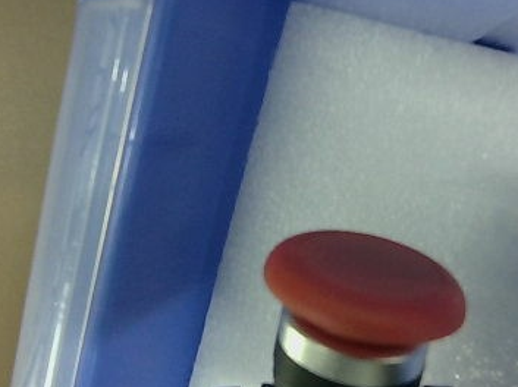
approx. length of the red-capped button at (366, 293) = 4 cm.
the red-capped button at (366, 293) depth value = 14 cm.
